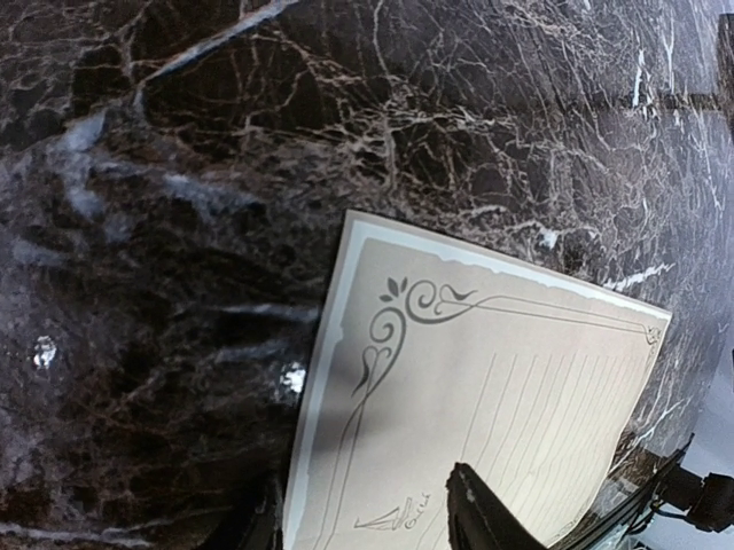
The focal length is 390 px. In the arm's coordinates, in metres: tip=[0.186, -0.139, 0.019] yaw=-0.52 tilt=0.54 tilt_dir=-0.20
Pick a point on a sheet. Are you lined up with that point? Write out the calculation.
Sheet: at (462, 352)
Going straight down, the gripper lands at: (345, 459)
Gap right in the picture ≈ 0.040 m
Gap up in the picture ≈ 0.024 m
Picture right, in the arm's axes = (cos(yaw), sin(yaw)) = (cos(-0.52), sin(-0.52)) = (0.868, -0.497)
Picture up, in the arm's axes = (-sin(yaw), cos(yaw)) = (0.497, 0.868)
Move = gap right × picture right + gap up × picture up = 0.040 × (0.868, -0.497) + 0.024 × (0.497, 0.868) = (0.047, 0.001) m
New position = tip + move = (0.186, -0.139) + (0.047, 0.001) = (0.233, -0.138) m
Length of the move = √(0.047² + 0.001²) = 0.047 m
Lined up (within 0.02 m)? 0.047 ≥ 0.02, so no
